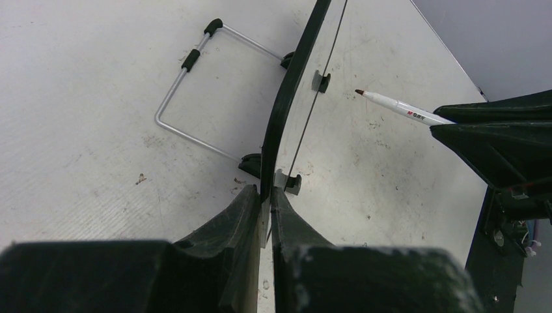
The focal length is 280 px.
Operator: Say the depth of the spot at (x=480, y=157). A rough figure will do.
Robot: I'd say 23 centimeters.
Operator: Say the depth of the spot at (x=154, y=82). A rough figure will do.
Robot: I'd say 29 centimeters.
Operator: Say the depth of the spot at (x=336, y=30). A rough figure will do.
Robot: I'd say 45 centimeters.
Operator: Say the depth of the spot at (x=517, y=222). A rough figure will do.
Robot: I'd say 54 centimeters.
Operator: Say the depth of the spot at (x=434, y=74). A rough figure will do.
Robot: I'd say 56 centimeters.
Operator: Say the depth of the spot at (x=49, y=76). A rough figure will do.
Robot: I'd say 25 centimeters.
